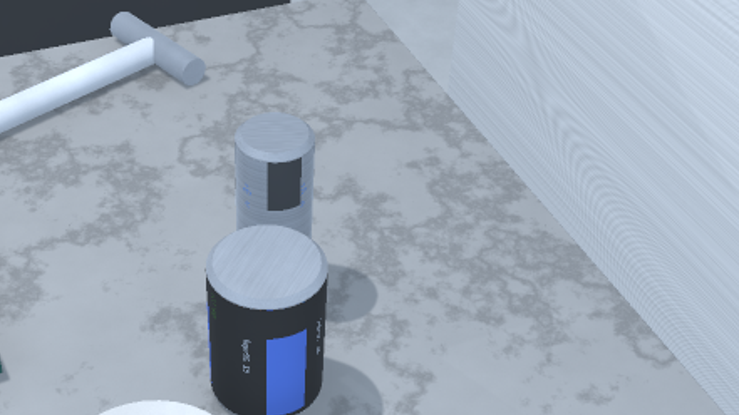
Between the can at (267, 322) and the hammer at (24, 106), which is further from where the shot was taken? Answer in a sentence. Answer: As for the hammer at (24, 106) and the can at (267, 322), the farther away is the hammer.
Tell me if the spot at pixel (300, 62) is farther away than the spot at pixel (98, 22). Reply YES or NO. Answer: NO
What's the depth of the spot at pixel (322, 323) in this frame? Round it. Answer in a sentence. Answer: The camera sees the spot at pixel (322, 323) at a depth of 0.71 metres.
The hammer at (24, 106) is how far from the can at (267, 322)? Round it. Answer in a sentence. Answer: The straight-line distance between the can at (267, 322) and the hammer at (24, 106) is 0.39 metres.
Is the distance from the camera to the spot at pixel (227, 350) smaller than the distance from the camera to the spot at pixel (320, 136)? Reply YES or NO. Answer: YES
Along the viewing direction, how far away is the spot at pixel (47, 89)? Round it. Answer in a sentence. Answer: The spot at pixel (47, 89) appears at a camera distance of 0.96 metres.
